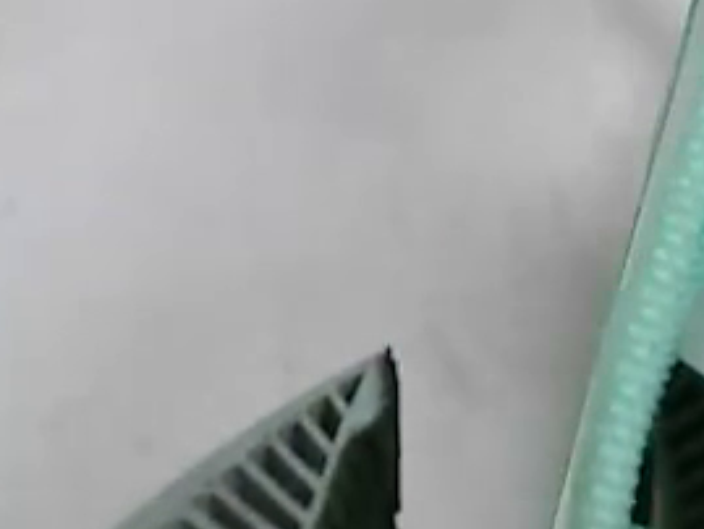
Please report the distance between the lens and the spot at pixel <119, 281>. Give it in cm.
33.0
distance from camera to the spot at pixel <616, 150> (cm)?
31.1
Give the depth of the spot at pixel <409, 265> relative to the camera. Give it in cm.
31.3
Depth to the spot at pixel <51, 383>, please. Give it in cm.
32.6
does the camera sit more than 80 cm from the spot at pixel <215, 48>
No
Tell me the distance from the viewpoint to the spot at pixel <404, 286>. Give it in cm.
31.2
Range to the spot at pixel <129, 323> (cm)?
32.6
